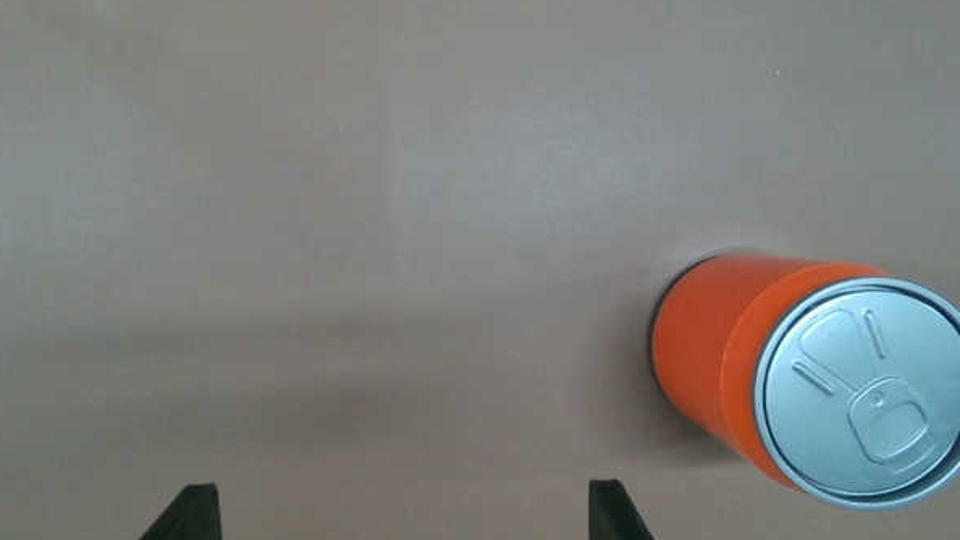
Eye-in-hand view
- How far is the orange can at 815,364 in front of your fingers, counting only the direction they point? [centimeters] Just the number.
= 26.6
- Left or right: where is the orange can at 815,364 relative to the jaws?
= right
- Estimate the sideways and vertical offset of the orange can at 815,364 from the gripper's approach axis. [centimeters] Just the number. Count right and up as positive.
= [27.2, -4.3]
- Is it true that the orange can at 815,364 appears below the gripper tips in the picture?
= no
